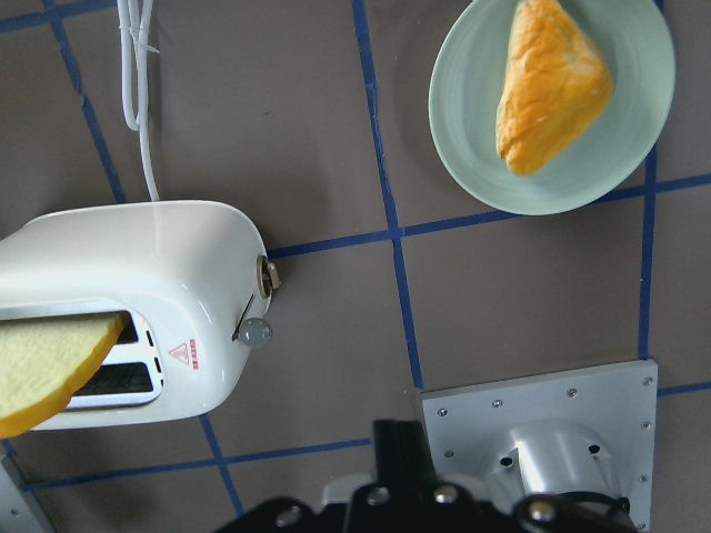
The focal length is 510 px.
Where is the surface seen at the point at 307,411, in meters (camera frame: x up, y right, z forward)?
(-0.166, -0.061, 0.573)

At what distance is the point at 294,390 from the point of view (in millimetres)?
562

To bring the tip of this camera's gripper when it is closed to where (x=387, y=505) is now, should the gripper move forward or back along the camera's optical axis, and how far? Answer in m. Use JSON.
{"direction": "back", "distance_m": 0.050}

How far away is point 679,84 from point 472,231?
0.692 feet

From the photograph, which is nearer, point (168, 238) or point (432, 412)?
point (168, 238)

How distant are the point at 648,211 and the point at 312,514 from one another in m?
0.475

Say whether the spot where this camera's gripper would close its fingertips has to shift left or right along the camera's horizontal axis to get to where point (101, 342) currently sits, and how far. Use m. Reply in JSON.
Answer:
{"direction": "left", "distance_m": 0.185}

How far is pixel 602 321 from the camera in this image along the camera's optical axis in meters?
0.526

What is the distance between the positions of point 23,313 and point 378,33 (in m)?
0.335

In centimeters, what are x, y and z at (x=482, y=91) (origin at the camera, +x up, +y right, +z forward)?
(14.4, 10.1, 43.0)

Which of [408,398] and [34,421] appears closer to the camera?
[34,421]

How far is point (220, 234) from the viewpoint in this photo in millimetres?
414

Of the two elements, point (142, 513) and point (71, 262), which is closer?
point (71, 262)

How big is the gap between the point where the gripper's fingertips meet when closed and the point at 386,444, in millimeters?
22

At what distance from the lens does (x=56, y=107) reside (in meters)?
0.443

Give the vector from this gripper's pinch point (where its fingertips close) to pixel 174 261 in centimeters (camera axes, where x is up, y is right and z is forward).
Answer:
(6.1, -14.1, 19.8)

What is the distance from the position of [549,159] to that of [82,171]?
16.26 inches

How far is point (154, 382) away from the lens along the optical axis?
0.368 m

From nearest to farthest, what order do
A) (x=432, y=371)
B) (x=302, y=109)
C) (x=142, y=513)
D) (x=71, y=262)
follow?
(x=71, y=262), (x=302, y=109), (x=432, y=371), (x=142, y=513)

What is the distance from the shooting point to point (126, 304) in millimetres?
337

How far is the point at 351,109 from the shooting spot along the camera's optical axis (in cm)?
44.3

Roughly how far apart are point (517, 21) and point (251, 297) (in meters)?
0.301

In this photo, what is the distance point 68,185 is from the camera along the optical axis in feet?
1.546

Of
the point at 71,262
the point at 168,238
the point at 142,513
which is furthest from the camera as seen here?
the point at 142,513

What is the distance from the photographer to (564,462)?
0.534 meters

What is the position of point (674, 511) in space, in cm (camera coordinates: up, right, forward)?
(-31.1, 39.1, 63.7)

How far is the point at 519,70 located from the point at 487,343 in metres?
0.274
